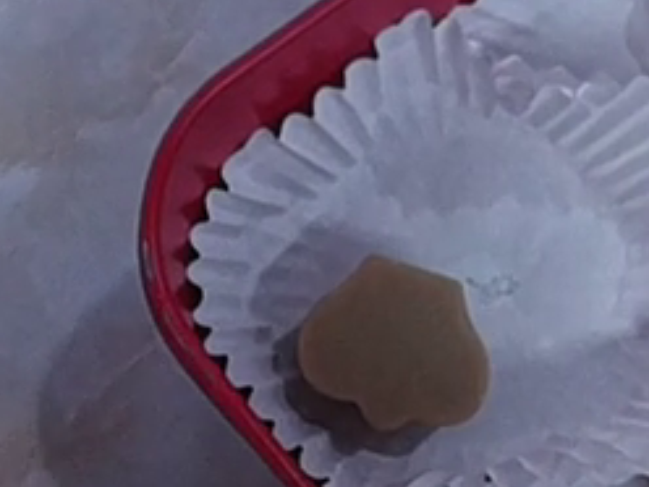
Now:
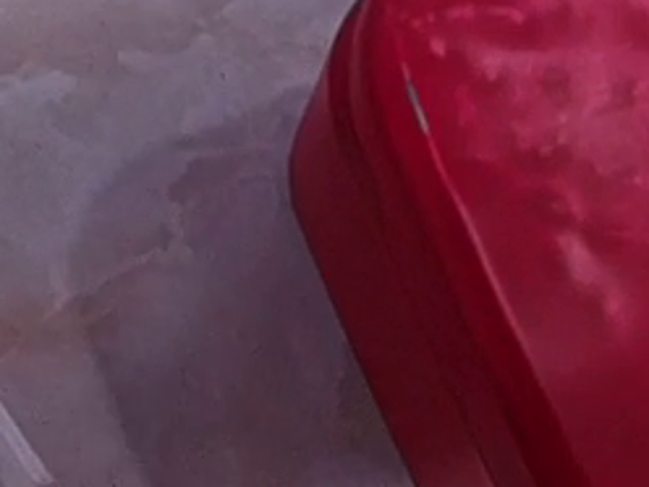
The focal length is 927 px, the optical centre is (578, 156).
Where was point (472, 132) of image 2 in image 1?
moved
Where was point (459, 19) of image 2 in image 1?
moved
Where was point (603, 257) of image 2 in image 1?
moved
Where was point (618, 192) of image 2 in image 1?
moved
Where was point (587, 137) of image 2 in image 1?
moved
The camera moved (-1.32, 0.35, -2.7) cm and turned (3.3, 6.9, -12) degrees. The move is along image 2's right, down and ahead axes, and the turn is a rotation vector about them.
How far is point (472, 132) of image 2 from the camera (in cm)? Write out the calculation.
Same point in image 1: it moved, so can't triangulate
Estimated depth ≈ 10.7 cm
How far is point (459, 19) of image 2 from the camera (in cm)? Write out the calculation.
Same point in image 1: it moved, so can't triangulate
Estimated depth ≈ 11.0 cm
